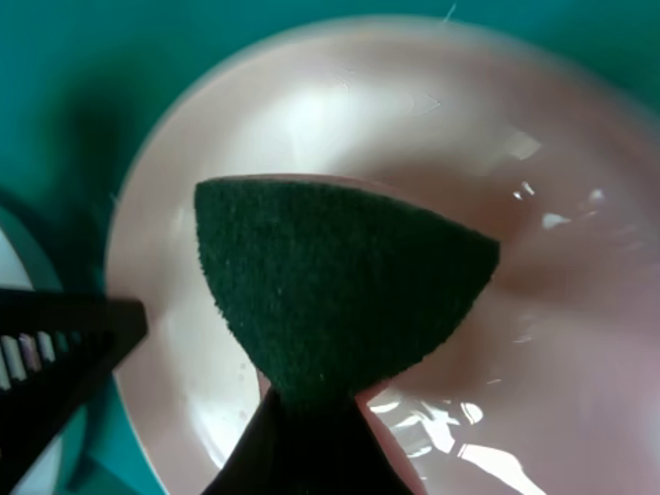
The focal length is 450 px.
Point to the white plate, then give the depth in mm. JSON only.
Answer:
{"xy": [586, 316], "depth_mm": 113}

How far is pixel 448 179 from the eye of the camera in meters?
0.12

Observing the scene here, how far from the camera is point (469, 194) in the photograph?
119 millimetres

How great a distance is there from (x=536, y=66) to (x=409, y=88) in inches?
1.21

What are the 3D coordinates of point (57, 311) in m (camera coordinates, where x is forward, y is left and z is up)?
(0.134, 0.085, -0.020)

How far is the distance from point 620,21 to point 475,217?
5.3cm

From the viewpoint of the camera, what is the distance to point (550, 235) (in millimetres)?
113

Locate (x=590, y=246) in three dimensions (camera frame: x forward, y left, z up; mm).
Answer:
(109, -62, 0)

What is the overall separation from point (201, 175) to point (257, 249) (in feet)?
0.28

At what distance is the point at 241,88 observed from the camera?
139mm

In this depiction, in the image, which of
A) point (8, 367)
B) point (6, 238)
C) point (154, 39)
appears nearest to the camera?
point (8, 367)

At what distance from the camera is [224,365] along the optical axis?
167 mm

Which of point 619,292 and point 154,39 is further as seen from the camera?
point 154,39

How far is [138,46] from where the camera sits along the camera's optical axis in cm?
16.0

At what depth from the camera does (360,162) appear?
0.427 feet

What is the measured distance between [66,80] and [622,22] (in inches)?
7.57

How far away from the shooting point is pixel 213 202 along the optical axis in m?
0.09

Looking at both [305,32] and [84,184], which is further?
[84,184]
